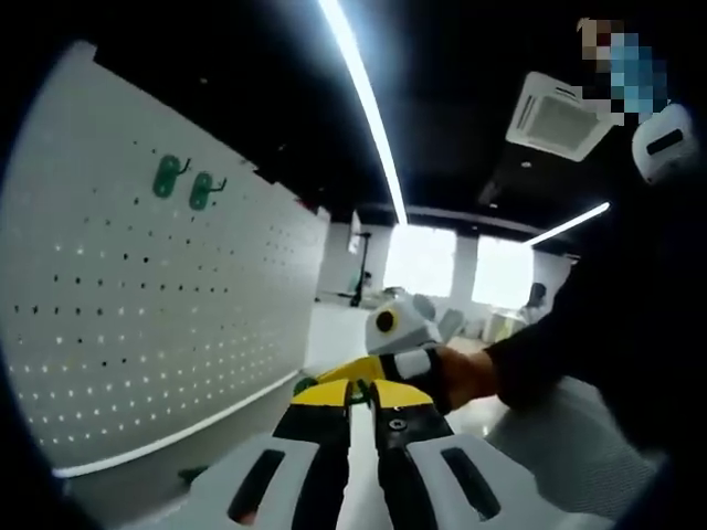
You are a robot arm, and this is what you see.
What's the depth of the surface at column 299, row 253 in this frame? Answer: 46 centimeters
What's the depth of the surface at column 329, row 329 in this frame? Answer: 105 centimeters
What's the depth of the surface at column 388, row 225 in this frame? Answer: 550 centimeters
What's the depth of the surface at column 537, row 165 in this frame? Answer: 224 centimeters
What's the depth of the surface at column 495, row 237 in this frame? Answer: 474 centimeters
